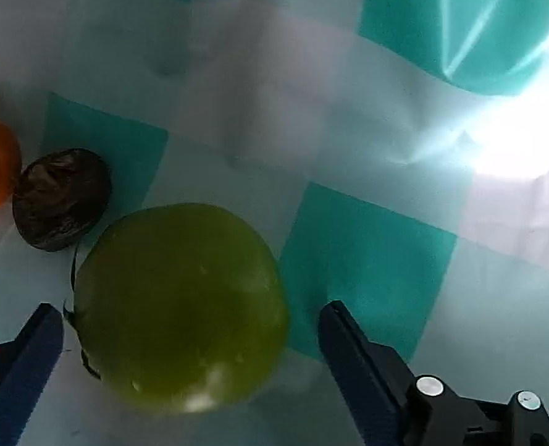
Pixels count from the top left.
1. Could you estimate how far the surface at <254, 285> is from the camera (centimetres)? Tell me briefly.
Close to 9cm.
2. Distance of the surface at <122, 333> from the lens (centimetres)? Tell me briefly.
Looks like 8cm.
3. Pick the farther one: the surface at <40, 342> or the surface at <312, 27>. Answer in a sentence.
The surface at <312, 27> sits farther back.
4. Give the 3D distance separating the surface at <40, 342> and the surface at <11, 89>. Measure in centimetres. Tell me briefly.
Roughly 11cm in a straight line.
5. Compute the depth of the surface at <11, 89> in camera coordinates. Measure in centimetres. Tell me briefly.
Around 13cm.
6. How far is the surface at <254, 285> away from the surface at <122, 333> (centimetres)? Tell me briefly.
Roughly 3cm.
7. What's farther from the viewpoint: the surface at <202, 422> or the surface at <398, 425>? Tell me briefly.
The surface at <202, 422>.
8. Not the pixel distance, the real one: how far is the surface at <202, 422> from the surface at <398, 425> (centimetres)? Tell me briefly.
Approximately 7cm.
